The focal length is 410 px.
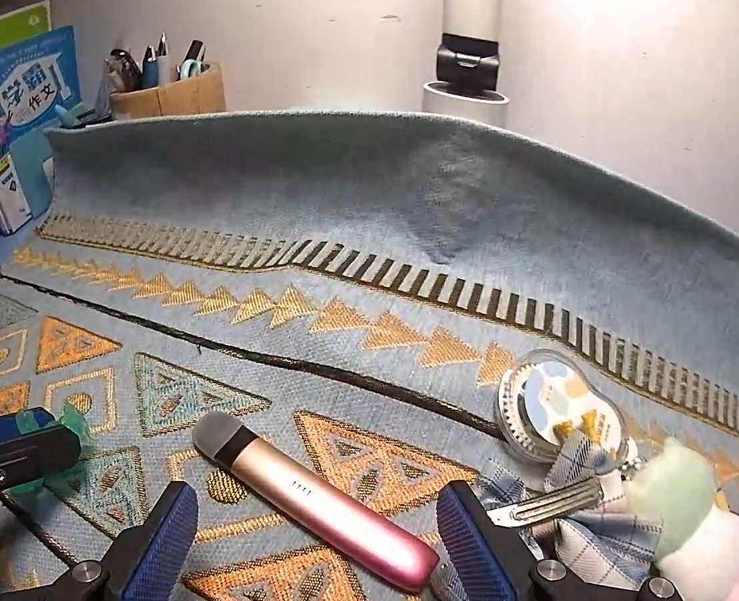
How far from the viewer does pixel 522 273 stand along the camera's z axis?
0.744ft

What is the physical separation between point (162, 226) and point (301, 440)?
8.39 inches

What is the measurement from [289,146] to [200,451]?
0.171m

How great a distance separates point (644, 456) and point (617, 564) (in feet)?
0.282

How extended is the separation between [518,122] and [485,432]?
0.202 m

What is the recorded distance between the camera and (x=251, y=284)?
235 mm

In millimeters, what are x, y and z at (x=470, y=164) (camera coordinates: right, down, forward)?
(53, -71, 201)

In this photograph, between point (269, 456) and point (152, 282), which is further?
point (152, 282)

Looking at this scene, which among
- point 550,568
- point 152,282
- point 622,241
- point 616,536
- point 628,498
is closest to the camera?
point 550,568

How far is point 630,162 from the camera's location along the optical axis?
0.755 ft

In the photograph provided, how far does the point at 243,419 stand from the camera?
0.559ft

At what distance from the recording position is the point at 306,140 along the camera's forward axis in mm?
218

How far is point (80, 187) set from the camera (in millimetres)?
297

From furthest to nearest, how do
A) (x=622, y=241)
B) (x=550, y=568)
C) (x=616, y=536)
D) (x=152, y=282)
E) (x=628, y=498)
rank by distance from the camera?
(x=152, y=282)
(x=622, y=241)
(x=628, y=498)
(x=616, y=536)
(x=550, y=568)

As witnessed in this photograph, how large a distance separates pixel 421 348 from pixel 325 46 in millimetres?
234

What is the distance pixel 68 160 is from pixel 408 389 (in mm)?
352

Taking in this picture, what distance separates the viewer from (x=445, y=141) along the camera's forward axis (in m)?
0.196

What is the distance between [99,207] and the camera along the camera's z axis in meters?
0.299

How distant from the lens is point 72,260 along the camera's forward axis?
0.891ft

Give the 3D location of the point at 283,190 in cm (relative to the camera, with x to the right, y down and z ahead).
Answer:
(-5.2, -7.1, 25.0)

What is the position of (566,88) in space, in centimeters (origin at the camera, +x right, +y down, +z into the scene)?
(13.2, -14.5, 22.4)

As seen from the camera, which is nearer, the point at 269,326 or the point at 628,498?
the point at 628,498

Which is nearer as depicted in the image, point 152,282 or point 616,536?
point 616,536
